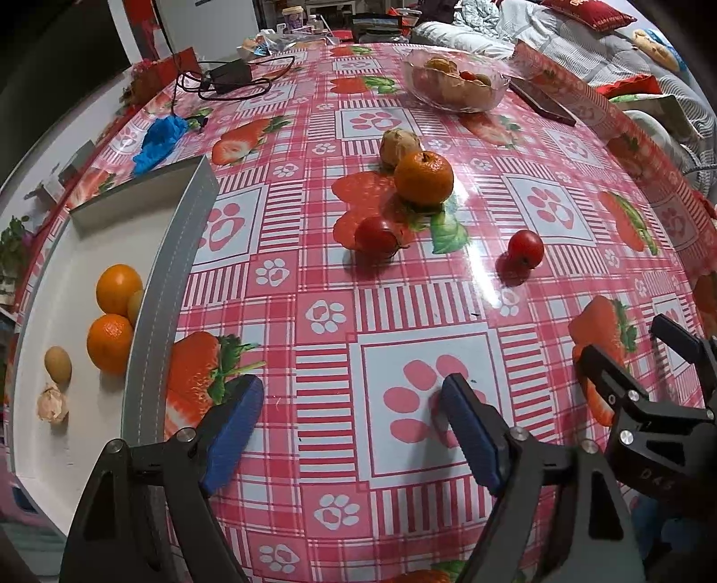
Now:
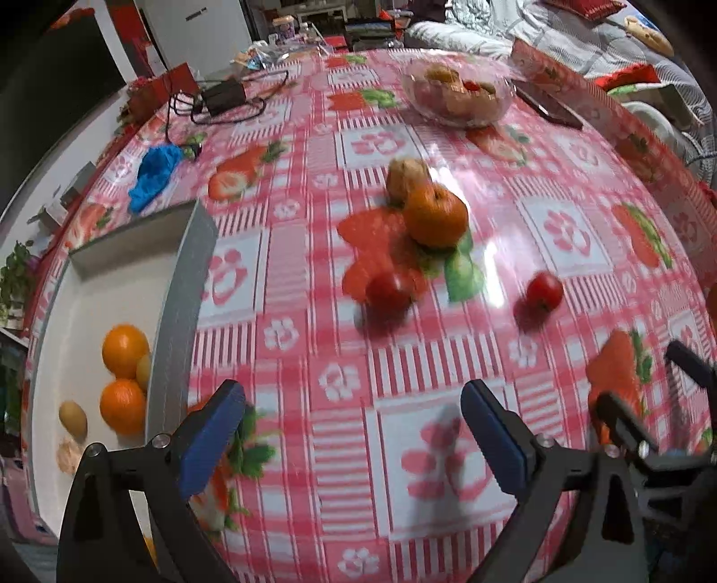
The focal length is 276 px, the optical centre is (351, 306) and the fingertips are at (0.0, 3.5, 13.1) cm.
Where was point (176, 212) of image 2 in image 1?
[180, 169]
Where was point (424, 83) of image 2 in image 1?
[422, 70]
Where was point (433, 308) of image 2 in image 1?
[418, 257]
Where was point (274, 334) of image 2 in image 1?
[266, 273]
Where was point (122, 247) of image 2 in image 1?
[123, 205]
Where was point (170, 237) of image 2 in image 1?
[171, 195]
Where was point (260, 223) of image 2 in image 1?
[260, 182]
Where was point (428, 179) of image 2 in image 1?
[418, 148]
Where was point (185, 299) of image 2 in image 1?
[183, 242]
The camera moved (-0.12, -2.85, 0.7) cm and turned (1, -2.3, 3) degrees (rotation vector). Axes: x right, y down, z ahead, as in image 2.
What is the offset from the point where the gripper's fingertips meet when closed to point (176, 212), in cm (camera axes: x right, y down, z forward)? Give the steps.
Match in image 1: (180, 169)
Lens distortion: too large to triangulate
Depth by eye ≈ 16.5 cm
Right of the camera ≈ -12.9 cm
Down from the camera ≈ -6.9 cm
From the fingertips = (right, down, depth) - fingertips = (-12.9, -6.9, 16.5) - (0.0, 3.5, 13.1) = (-12.9, -10.4, 3.4) cm
If I closed now, would that point be between the fingertips? no
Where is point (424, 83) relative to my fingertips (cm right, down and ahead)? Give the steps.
Match in image 1: (422, 70)
Lens distortion: too large to triangulate
Depth by eye ≈ 18.7 cm
Right of the camera ≈ 6.7 cm
Down from the camera ≈ -20.7 cm
From the fingertips = (right, down, depth) - fingertips = (6.7, -20.7, 18.7) - (0.0, 3.5, 13.1) = (6.7, -24.2, 5.6) cm
If I closed now, would that point be between the fingertips? no
